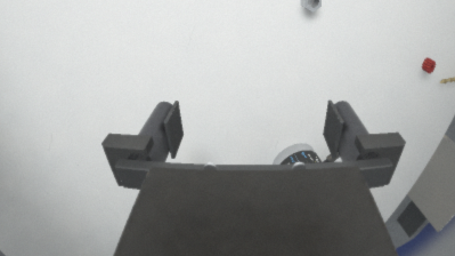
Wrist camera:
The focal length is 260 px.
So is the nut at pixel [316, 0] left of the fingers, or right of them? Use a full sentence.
To center on the nut at pixel [316, 0], the arm must translate right.
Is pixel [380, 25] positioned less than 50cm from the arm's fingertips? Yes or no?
yes
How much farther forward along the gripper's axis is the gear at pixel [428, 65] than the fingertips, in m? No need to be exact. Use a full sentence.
Measured along the approach axis, the fingertips are short of the gear at pixel [428, 65] by 0.20m.
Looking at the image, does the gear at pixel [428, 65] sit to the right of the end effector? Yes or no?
yes
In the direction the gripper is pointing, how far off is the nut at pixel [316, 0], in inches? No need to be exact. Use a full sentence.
The remaining forward travel before the fingers are even with the nut at pixel [316, 0] is 5in.
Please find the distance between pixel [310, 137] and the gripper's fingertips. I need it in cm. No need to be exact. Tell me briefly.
Straight-line range from the fingertips to pixel [310, 137]: 23cm.
